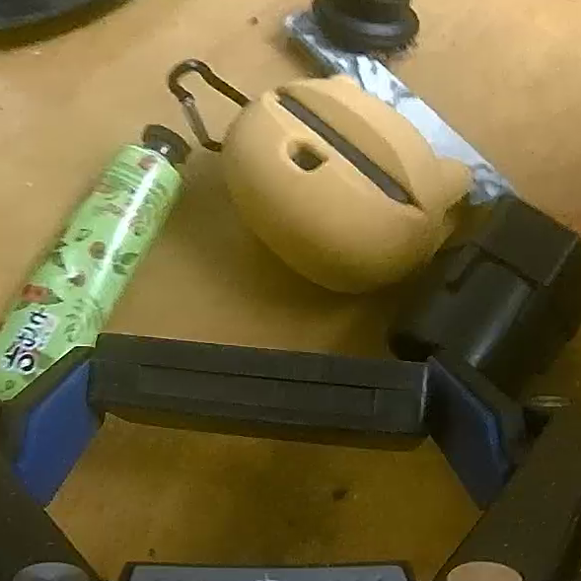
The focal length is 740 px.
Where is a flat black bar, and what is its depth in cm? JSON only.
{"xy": [256, 393], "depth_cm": 13.7}
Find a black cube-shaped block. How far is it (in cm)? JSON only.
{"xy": [509, 299], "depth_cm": 17.1}
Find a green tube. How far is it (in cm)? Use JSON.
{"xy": [84, 269], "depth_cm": 21.6}
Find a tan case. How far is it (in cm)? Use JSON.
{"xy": [340, 195], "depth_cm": 19.3}
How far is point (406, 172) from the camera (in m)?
0.19
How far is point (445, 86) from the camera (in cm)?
26.2
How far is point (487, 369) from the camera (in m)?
0.17
